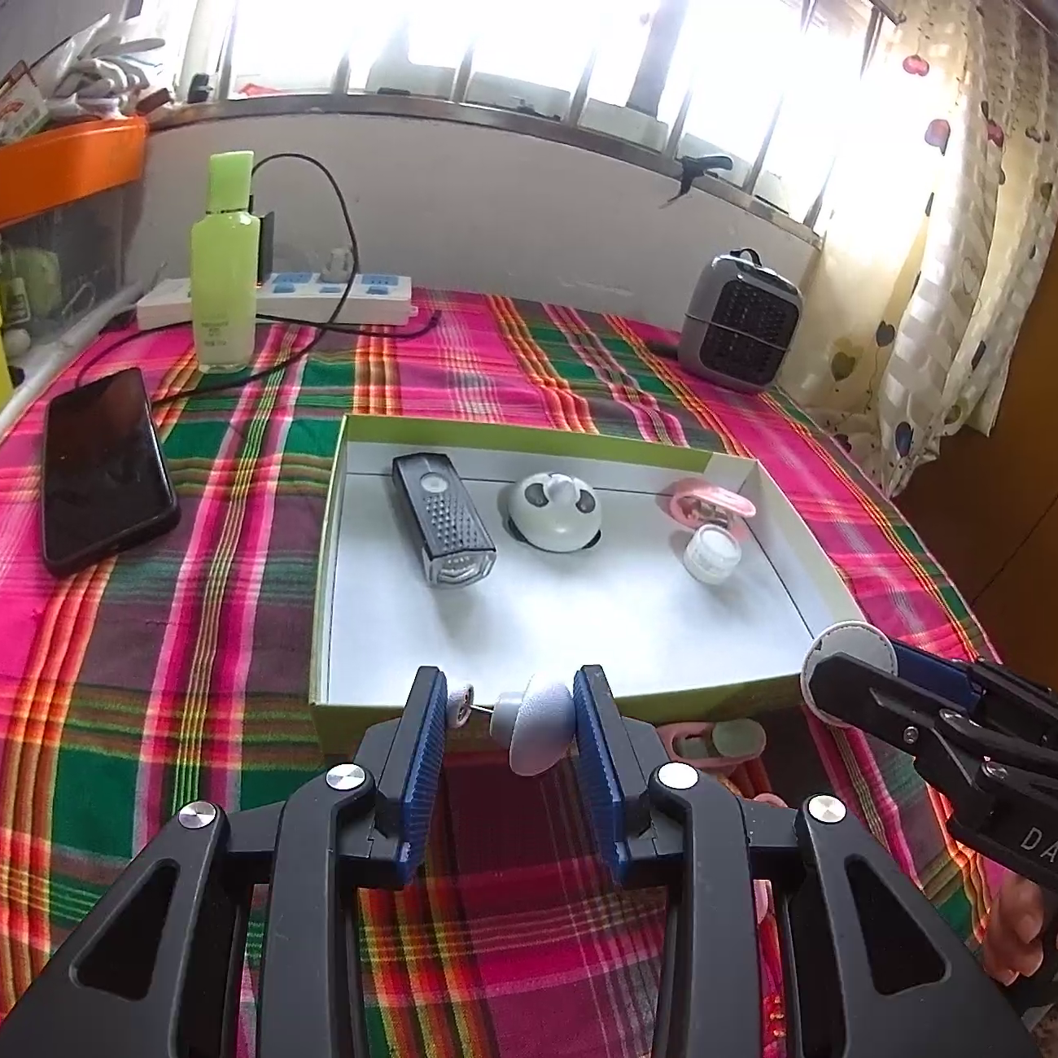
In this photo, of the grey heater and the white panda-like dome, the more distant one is the grey heater.
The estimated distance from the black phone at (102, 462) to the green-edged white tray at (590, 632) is 25.8 cm.
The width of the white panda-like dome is 4.5 cm.
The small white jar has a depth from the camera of 23.5 cm.
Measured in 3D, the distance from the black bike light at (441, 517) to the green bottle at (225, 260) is 23.0 cm.
